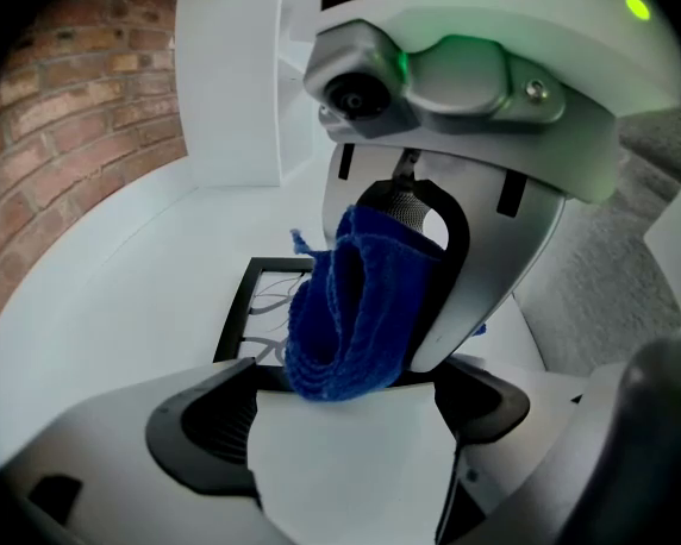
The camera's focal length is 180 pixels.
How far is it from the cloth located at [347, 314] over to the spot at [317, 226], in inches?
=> 7 in
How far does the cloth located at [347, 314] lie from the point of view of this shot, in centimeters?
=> 7 cm
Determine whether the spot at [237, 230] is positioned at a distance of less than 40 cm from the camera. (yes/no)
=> yes
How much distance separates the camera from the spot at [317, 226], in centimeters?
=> 23 cm
